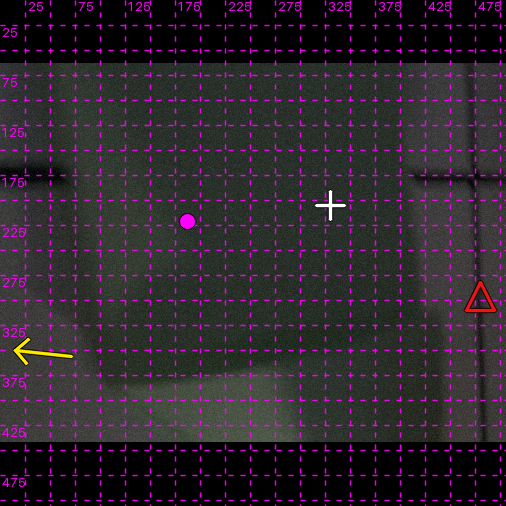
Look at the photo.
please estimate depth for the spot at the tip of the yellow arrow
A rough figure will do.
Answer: roughly 0.11 m
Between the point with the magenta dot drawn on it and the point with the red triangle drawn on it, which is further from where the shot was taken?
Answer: the point with the red triangle drawn on it
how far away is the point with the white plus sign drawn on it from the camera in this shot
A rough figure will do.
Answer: roughly 0.16 m
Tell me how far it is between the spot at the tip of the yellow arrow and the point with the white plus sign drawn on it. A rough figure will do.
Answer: roughly 0.08 m
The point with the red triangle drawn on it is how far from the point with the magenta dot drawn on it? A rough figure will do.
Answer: roughly 0.12 m
